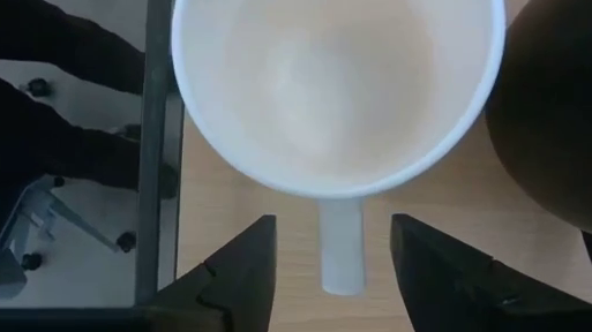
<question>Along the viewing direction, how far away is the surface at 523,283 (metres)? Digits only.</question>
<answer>0.064</answer>
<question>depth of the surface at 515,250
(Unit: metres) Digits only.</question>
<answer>0.186</answer>
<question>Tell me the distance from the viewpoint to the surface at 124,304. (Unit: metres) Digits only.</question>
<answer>1.256</answer>
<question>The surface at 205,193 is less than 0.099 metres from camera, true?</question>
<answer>No</answer>
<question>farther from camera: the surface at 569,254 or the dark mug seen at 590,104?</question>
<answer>surface at 569,254</answer>
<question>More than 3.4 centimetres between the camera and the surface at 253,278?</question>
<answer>Yes</answer>
